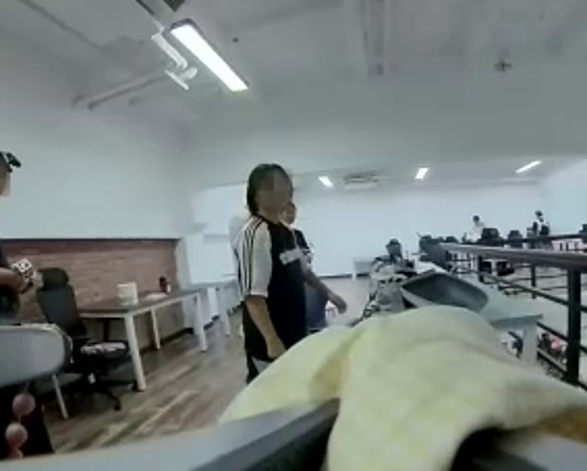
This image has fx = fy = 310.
What is the depth value of point column 142, row 347 in meters? Roughly 3.64 m.
closest to cam between point column 169, row 160 and point column 494, row 123? Point column 494, row 123 is nearer the lens.
which one is more distant point column 332, row 108 or point column 150, row 378 It would be point column 332, row 108.
Can you tell how far point column 505, row 46 is from the camera in meters? Around 3.12 m.
